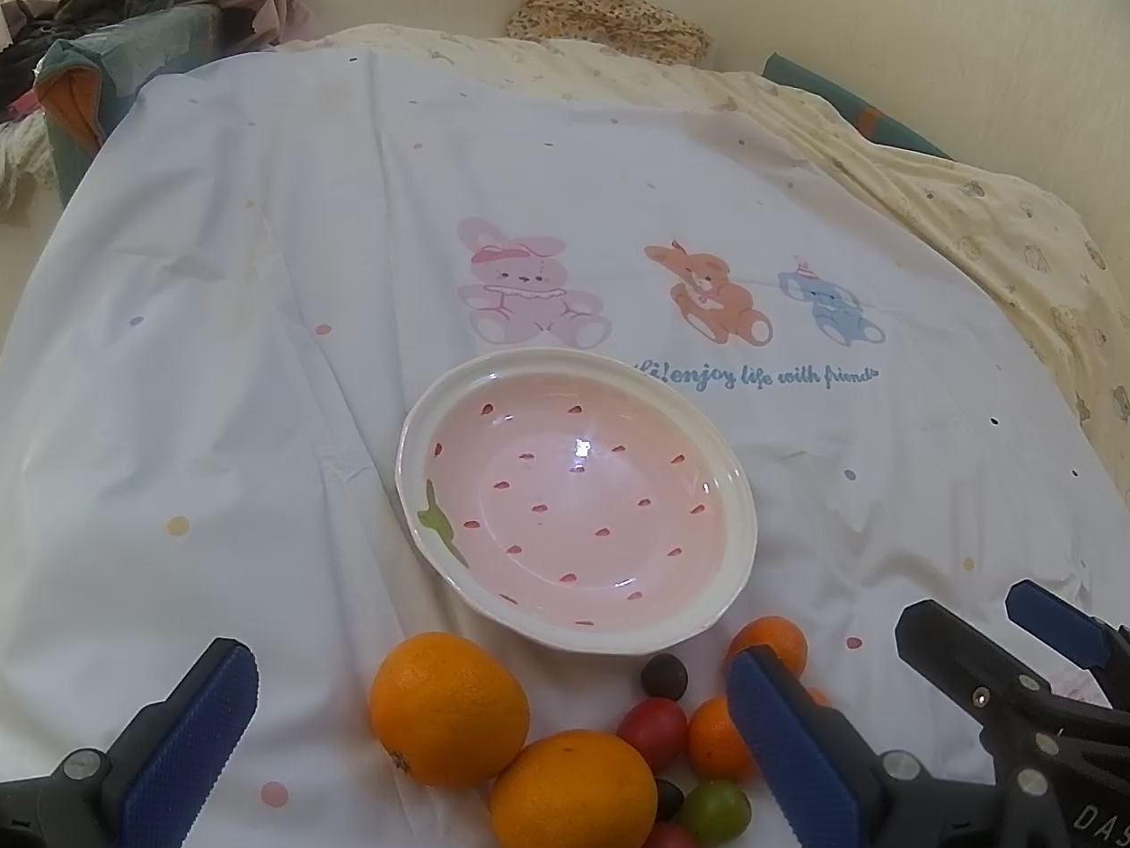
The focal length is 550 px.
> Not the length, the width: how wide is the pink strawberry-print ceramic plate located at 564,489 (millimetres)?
about 197 mm
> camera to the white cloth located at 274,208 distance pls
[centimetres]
about 40 cm
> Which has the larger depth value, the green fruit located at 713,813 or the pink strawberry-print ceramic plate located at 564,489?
the pink strawberry-print ceramic plate
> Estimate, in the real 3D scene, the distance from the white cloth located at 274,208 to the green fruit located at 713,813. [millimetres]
about 506 mm
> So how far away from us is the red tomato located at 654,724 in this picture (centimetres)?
about 22 cm
